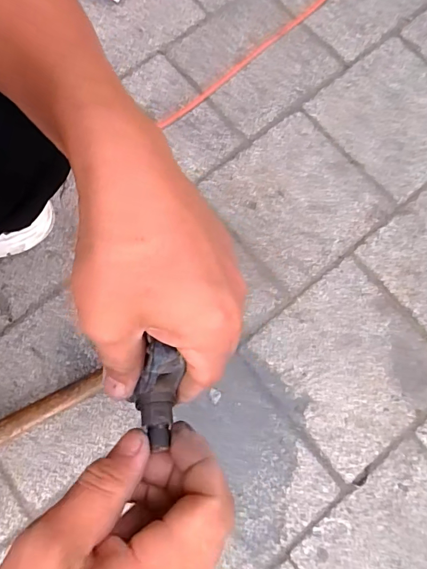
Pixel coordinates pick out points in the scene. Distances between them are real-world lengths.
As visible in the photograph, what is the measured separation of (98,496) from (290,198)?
588mm

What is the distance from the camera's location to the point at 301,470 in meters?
0.658

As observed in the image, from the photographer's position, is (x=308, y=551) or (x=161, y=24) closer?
(x=308, y=551)

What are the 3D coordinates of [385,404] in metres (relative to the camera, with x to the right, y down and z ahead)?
(0.254, 0.173, 0.680)

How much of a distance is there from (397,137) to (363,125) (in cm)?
6.2

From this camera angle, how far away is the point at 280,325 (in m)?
0.683

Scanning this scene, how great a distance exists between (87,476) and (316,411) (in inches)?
20.04

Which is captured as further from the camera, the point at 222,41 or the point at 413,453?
the point at 222,41

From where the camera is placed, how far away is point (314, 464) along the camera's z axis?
0.661 meters

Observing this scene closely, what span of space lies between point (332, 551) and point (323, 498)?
63 millimetres

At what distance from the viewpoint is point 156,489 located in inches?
9.97

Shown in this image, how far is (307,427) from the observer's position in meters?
0.666

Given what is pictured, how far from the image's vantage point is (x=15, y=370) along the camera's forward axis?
0.640 m

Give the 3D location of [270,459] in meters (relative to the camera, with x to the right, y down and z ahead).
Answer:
(0.078, 0.250, 0.655)

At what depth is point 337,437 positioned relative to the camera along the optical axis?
0.668 metres

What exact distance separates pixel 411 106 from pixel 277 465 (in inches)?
25.89

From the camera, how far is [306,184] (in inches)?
28.25

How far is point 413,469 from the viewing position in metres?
0.670

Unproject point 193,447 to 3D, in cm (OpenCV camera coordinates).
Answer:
(-1.2, 8.5, 23.4)

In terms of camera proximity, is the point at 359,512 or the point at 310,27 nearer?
the point at 359,512

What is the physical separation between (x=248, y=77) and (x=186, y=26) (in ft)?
0.532
